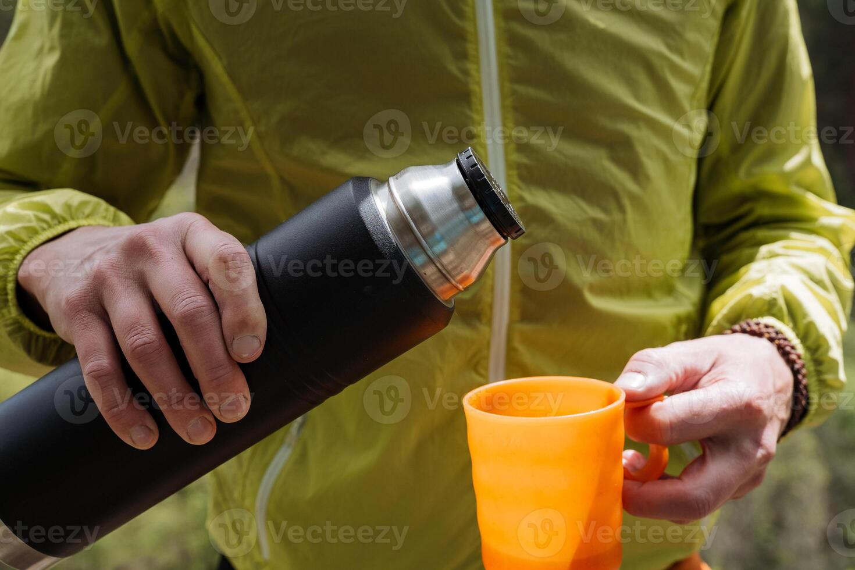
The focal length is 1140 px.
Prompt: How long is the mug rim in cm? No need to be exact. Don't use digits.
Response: Eight centimetres

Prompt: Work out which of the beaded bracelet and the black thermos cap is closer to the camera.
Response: The black thermos cap

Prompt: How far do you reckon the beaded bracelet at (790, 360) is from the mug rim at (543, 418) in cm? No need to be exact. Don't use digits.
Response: Twenty-one centimetres

